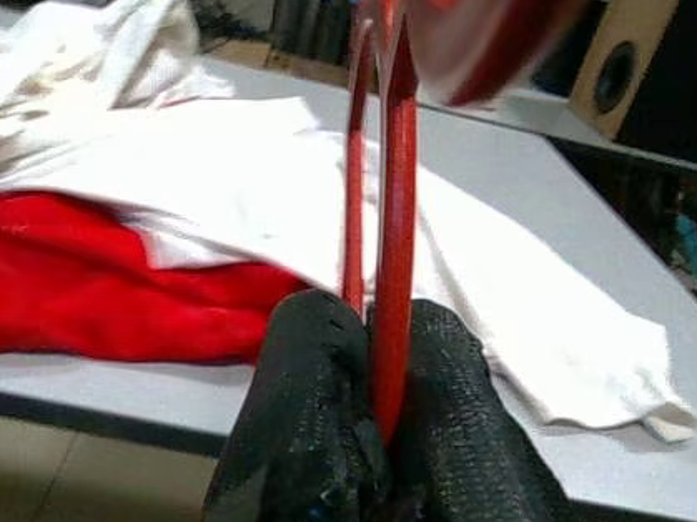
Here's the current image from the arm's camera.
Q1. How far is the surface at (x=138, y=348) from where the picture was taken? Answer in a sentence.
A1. The camera sees the surface at (x=138, y=348) at a depth of 32.7 centimetres.

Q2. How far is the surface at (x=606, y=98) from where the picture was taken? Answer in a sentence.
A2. The camera sees the surface at (x=606, y=98) at a depth of 102.6 centimetres.

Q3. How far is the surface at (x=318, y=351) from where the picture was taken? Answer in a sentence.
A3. The camera sees the surface at (x=318, y=351) at a depth of 7.2 centimetres.

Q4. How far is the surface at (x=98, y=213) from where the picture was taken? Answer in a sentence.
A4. The camera sees the surface at (x=98, y=213) at a depth of 37.1 centimetres.

